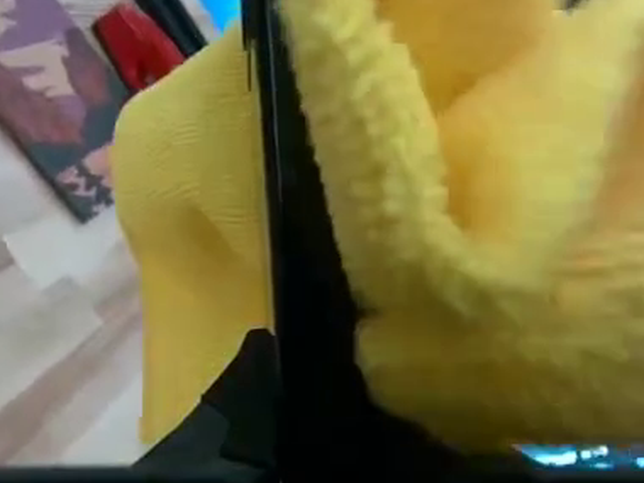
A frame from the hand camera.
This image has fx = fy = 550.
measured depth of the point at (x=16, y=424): 11.6in
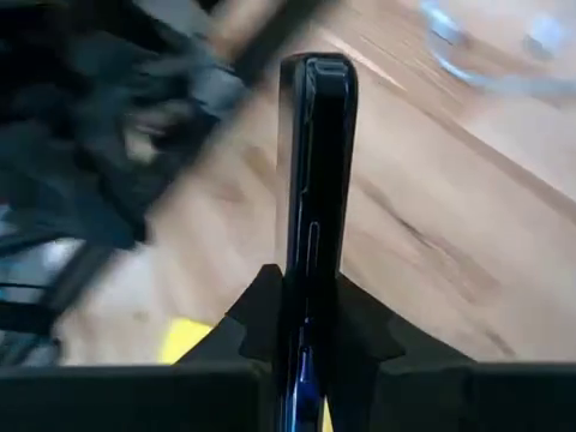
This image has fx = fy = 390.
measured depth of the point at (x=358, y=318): 2.9in
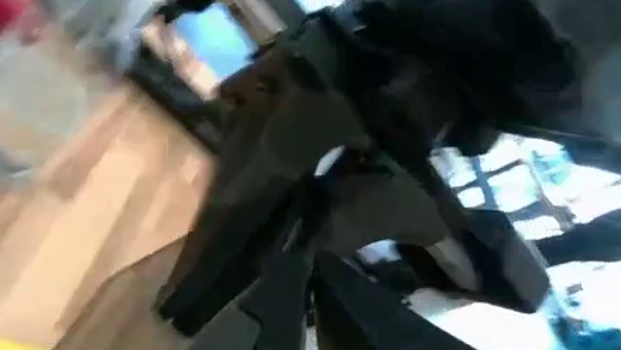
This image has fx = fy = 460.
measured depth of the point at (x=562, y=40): 4.8in
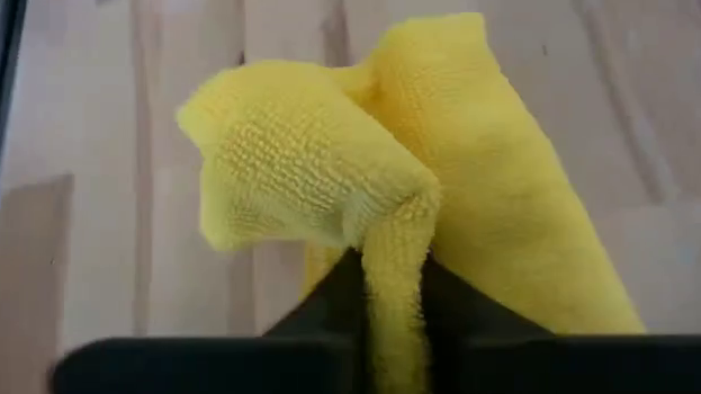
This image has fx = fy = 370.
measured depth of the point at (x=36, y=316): 6.0in
